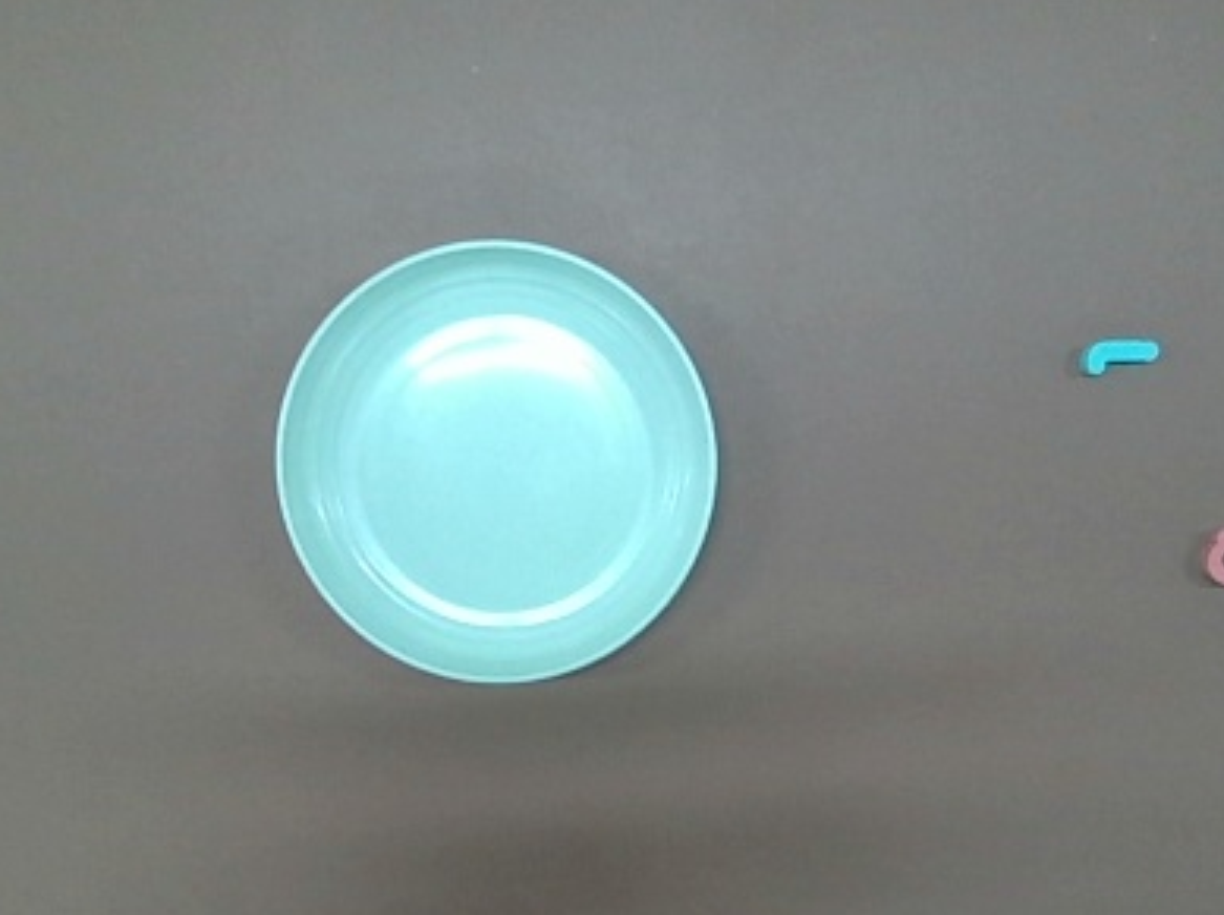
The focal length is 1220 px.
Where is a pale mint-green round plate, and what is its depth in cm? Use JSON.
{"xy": [501, 466], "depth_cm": 56.8}
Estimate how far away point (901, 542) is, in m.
0.57
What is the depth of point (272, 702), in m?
0.59
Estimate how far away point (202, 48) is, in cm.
54.4
